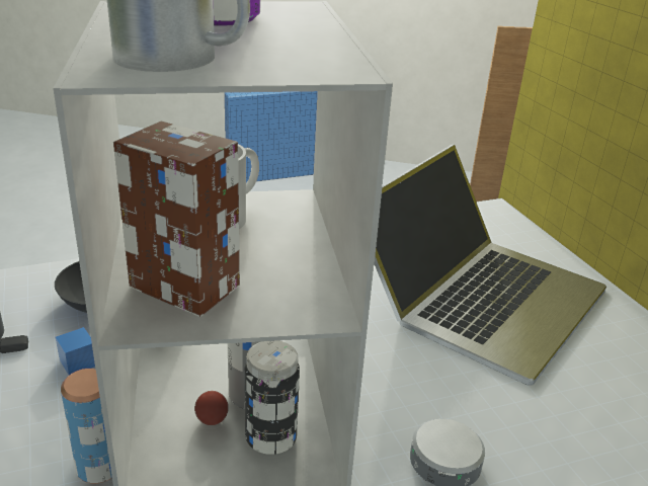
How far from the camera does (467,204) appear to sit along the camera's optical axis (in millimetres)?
1258

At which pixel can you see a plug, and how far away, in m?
(9, 344), 0.964 m

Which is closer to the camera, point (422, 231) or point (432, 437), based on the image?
point (432, 437)

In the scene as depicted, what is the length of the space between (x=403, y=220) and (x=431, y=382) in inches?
10.80

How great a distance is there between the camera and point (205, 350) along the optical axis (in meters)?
0.991

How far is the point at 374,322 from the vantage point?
1.082 m

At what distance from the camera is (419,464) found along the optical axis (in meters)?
0.814

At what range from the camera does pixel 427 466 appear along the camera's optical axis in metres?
0.803

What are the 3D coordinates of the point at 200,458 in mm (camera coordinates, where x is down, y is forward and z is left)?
(258, 820, 148)

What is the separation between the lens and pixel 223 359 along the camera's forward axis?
97.7 cm

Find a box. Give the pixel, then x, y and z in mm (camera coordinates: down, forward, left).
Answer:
(179, 215), at (-25, 616, 130)

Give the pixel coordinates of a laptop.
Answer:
(472,275)

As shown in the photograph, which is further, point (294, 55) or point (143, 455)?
point (143, 455)

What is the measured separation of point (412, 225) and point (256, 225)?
1.244 ft

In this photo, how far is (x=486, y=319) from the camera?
108.4cm

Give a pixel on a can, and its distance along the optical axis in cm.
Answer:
(86, 425), 73.3 cm

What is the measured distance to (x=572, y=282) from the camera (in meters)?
1.189

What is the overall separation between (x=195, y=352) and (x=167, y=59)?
0.546 meters

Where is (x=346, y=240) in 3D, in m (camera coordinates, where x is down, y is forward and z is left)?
(-0.003, 0.711, -0.023)

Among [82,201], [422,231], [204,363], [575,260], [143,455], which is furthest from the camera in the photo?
[575,260]

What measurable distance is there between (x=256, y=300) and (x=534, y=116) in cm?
85.9
